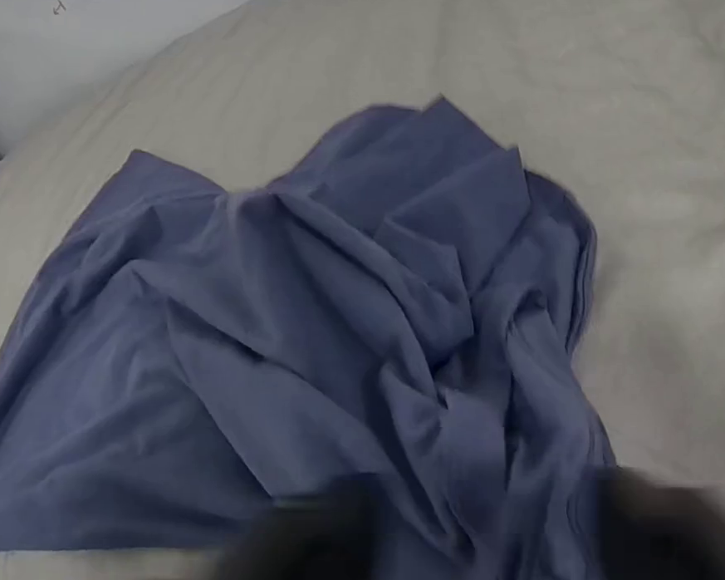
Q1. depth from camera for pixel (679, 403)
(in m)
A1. 0.154

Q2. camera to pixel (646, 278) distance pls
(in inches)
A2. 7.4

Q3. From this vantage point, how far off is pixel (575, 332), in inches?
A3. 7.2

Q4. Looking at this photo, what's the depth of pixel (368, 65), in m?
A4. 0.413

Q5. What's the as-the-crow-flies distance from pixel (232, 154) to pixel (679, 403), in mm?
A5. 401

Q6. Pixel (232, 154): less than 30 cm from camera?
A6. no

